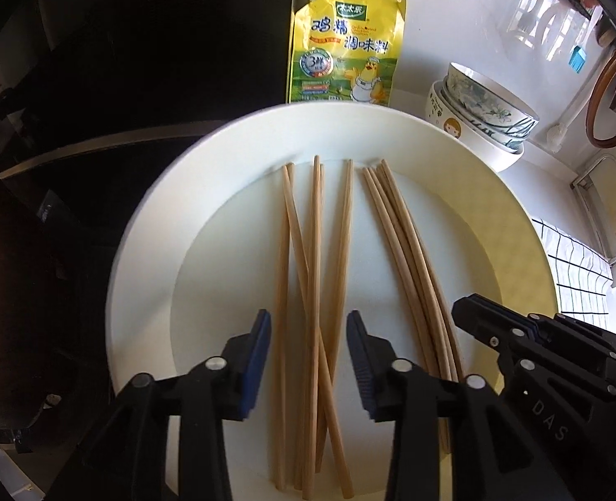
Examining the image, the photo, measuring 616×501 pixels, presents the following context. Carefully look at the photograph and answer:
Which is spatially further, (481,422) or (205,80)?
(205,80)

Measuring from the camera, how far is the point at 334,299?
0.523 ft

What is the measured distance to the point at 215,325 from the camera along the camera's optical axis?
0.147 m

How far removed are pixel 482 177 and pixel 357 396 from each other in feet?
0.627

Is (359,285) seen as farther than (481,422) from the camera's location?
Yes

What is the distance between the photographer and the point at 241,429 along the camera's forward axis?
12.2cm

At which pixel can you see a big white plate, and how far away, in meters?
(144, 274), 0.120 meters

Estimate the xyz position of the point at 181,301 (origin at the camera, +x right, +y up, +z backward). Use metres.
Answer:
(-0.083, -0.033, -0.150)

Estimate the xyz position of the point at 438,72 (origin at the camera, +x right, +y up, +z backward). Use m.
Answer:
(0.169, 0.233, -0.238)

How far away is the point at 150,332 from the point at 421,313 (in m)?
0.172

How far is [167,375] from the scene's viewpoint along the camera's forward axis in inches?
4.81

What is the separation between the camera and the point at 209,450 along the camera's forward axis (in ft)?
0.144

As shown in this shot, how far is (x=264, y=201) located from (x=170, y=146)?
0.151m

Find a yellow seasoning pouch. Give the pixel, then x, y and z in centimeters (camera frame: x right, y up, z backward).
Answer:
(346, 54), at (4.2, 21.9, -22.0)

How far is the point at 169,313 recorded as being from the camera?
0.475ft

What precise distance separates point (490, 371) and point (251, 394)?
185 mm

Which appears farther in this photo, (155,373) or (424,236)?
(424,236)

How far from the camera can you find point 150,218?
0.393 feet

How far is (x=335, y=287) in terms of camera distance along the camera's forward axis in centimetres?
16.3
